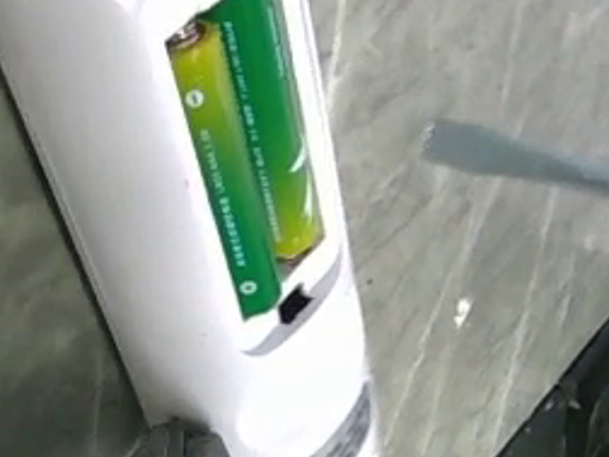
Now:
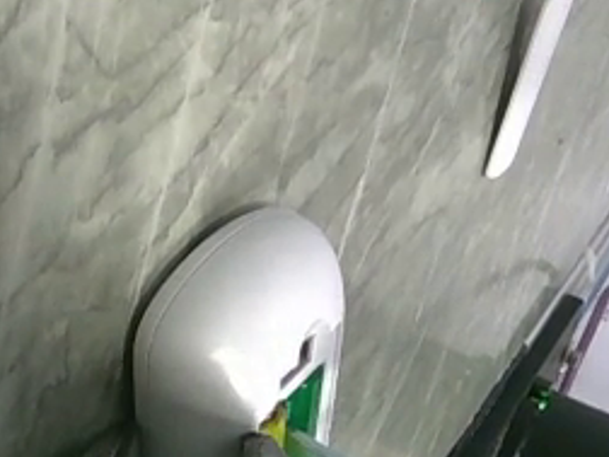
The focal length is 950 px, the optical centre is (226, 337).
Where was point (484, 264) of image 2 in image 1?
[600, 72]
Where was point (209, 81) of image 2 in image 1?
out of view
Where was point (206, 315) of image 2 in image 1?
out of view
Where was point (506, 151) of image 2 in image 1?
out of view
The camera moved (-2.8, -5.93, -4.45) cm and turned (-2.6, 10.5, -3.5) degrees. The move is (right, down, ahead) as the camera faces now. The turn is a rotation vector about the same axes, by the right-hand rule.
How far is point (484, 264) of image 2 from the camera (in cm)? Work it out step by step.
In image 1: (600, 72)
Lens distortion: small
Corrected for the turn = (600, 72) rotated by (2.6, -10.5, 3.5) degrees = (430, 58)
Shift in y = 58 - 264 = -206 px
Pixels from centre = 58 - 337 = -279 px
Depth = (focal length * move down - pixels from centre * move ahead) / shift = (950 * (-5.93) - (-279) * (-4.45)) / (-206) = (-5633.5 - 1241.55) / (-206) = -6875.05 / (-206) = 33.4 cm
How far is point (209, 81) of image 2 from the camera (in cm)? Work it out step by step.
In image 1: out of view, so can't triangulate
Depth by eye ~ 13.3 cm
